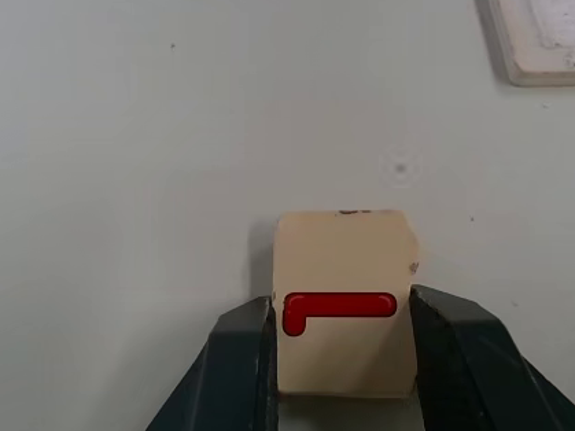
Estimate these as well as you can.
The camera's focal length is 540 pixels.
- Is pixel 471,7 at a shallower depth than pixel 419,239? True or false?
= false
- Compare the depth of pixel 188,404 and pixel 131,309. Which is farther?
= pixel 131,309
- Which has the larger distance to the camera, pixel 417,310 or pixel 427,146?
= pixel 427,146
